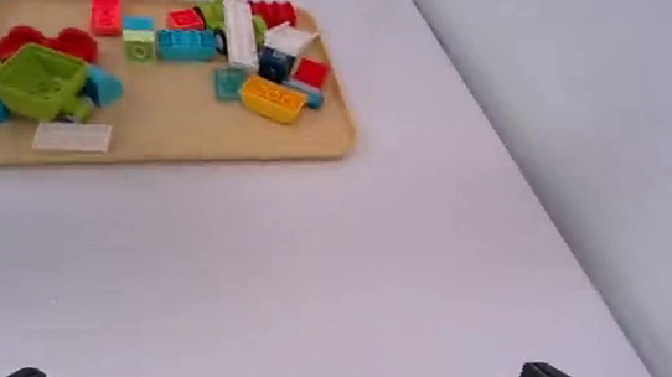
Tip to tip, the yellow block at column 268, row 98 measures about 65 millimeters.
The yellow block at column 268, row 98 is approximately 38 millimeters in width.
Relative to the camera, the yellow block at column 268, row 98 sits at a depth of 507 millimeters.
